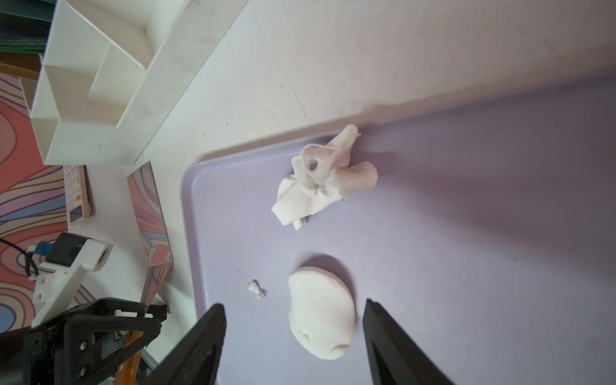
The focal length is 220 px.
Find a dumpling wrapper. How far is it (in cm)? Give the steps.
Pixel: (322, 312)
Edges: (321, 269), (321, 359)
Span in pixels = 359 - 269 = 90 px
Real span: about 7.2 cm
Distance = focal length * real span / span in pixels = 220 * 7.2 / 90 = 17.6 cm
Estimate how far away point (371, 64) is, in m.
0.148
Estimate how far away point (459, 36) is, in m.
0.124
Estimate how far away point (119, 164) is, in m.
0.300
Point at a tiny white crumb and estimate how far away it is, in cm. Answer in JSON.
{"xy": [256, 290], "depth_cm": 21.5}
